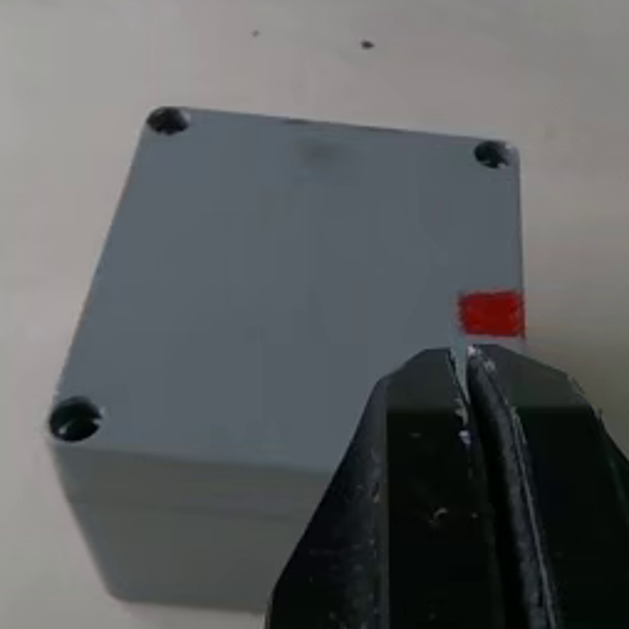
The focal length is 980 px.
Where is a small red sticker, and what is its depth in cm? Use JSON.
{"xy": [494, 315], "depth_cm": 15.9}
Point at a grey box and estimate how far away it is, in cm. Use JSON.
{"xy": [288, 256], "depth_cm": 16.4}
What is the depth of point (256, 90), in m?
0.272
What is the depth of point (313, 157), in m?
0.179
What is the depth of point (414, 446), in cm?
7.3
